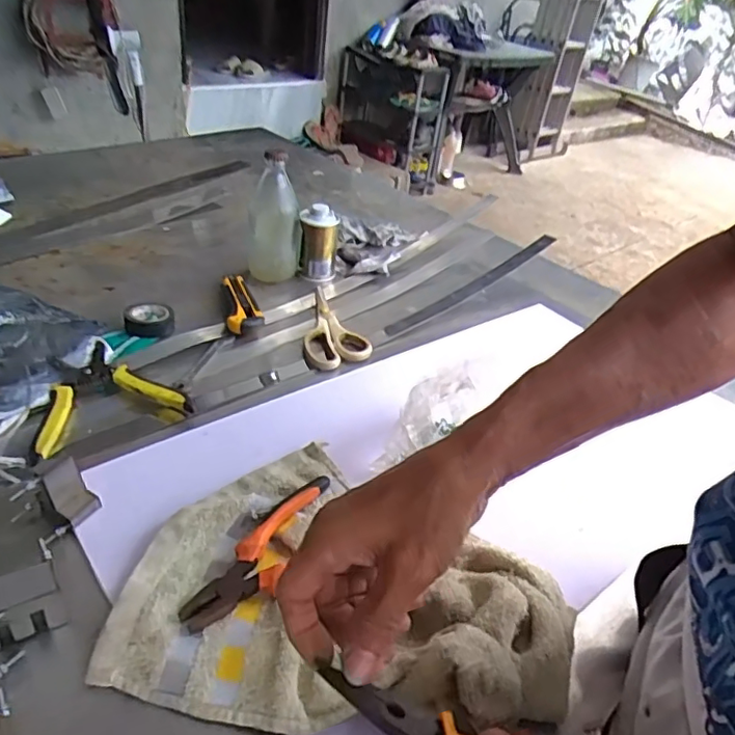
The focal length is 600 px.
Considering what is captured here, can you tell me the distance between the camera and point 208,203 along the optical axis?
3.357 feet

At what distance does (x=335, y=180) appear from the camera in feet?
4.046

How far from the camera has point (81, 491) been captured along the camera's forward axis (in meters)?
0.473

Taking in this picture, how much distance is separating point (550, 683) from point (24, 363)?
558mm

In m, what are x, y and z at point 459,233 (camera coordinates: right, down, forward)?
(0.145, -0.212, 0.947)

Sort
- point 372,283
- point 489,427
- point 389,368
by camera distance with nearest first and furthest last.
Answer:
1. point 489,427
2. point 389,368
3. point 372,283

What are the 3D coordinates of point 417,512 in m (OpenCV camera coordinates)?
(0.025, 0.072, 0.298)

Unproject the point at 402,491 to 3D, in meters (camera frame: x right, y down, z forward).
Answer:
(0.018, 0.063, 0.304)

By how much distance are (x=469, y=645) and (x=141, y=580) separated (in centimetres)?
23.2

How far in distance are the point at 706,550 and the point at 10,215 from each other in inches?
38.72

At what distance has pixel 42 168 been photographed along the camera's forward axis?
1.049 metres

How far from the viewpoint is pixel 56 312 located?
61.6 centimetres

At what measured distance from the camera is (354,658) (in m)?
0.300

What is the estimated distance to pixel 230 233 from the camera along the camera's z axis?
0.951 meters

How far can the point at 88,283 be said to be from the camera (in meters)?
0.769

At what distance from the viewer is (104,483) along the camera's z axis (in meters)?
0.509

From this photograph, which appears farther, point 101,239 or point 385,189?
point 385,189

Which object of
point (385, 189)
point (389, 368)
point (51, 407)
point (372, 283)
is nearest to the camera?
point (51, 407)

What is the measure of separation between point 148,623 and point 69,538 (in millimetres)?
107

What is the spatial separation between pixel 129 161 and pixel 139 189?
0.543 feet

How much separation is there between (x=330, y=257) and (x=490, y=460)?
1.914 ft

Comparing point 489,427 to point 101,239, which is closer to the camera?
point 489,427

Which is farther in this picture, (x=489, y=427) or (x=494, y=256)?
(x=494, y=256)
